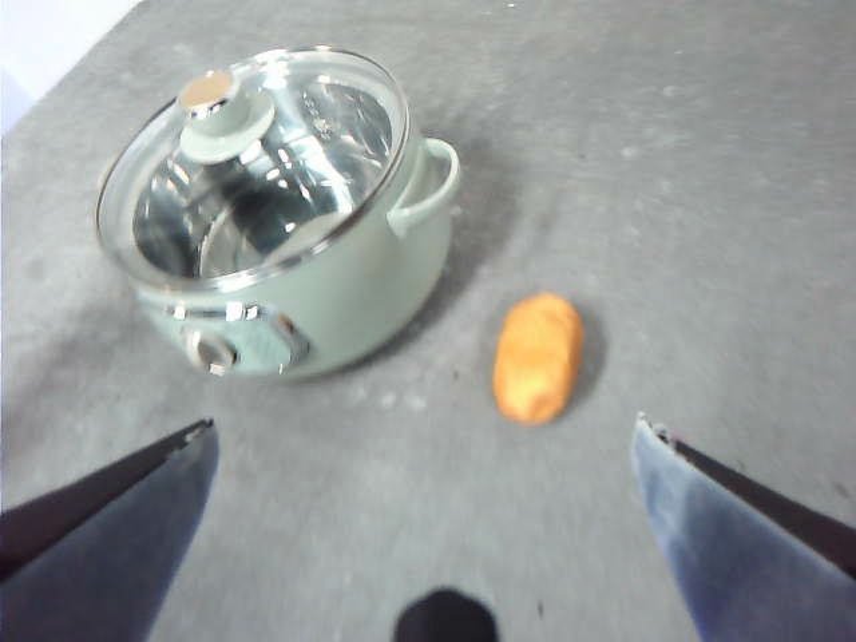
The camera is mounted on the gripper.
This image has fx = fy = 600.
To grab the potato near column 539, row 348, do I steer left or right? right
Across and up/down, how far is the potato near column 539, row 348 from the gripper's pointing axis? right 2.6in, down 3.3in
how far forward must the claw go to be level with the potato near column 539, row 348 9.4in
